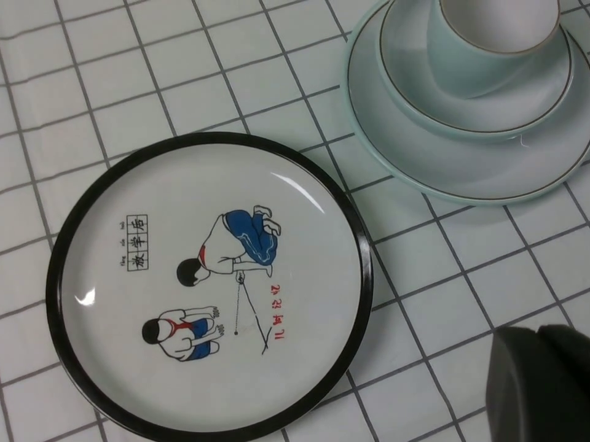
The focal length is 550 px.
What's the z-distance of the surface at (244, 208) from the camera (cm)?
roughly 36.2cm
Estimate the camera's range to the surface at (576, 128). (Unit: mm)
roughly 380mm
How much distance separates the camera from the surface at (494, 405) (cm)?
roughly 11.3cm
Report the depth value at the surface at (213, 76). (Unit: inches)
roughly 16.0in
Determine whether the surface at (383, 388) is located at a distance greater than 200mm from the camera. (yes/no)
yes
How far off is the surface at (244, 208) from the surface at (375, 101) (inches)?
roughly 4.6in
